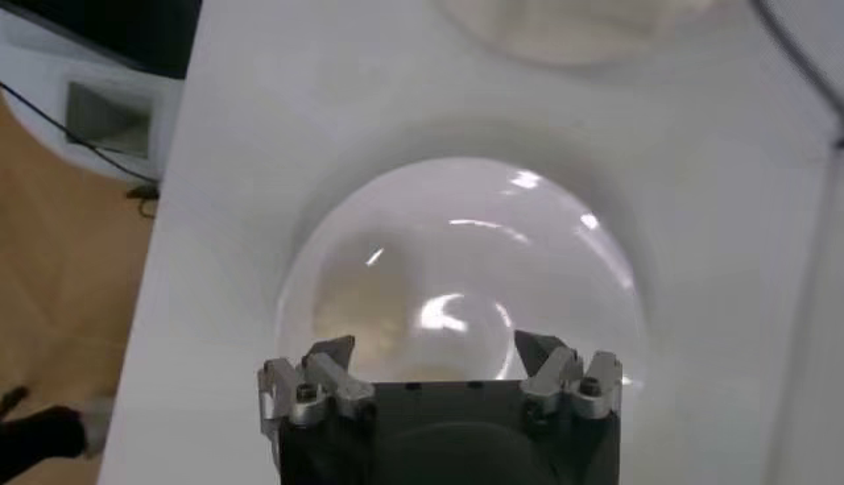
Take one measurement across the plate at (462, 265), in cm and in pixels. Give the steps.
Real size ≈ 29.1 cm
Opposite edges: (293, 266), (632, 275)
Size in pixels = √((632 − 293)² + (275 − 266)²) = 339 px
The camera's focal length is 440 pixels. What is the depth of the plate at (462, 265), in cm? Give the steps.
Depth = focal length × real size ÷ size in pixels = 440 × 29.1 ÷ 339 = 37.8 cm
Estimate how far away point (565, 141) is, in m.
0.40
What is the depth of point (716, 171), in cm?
40.7
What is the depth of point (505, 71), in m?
0.40
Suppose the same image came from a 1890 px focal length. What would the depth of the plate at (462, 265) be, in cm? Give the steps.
Depth = focal length × real size ÷ size in pixels = 1890 × 29.1 ÷ 339 = 162.2 cm
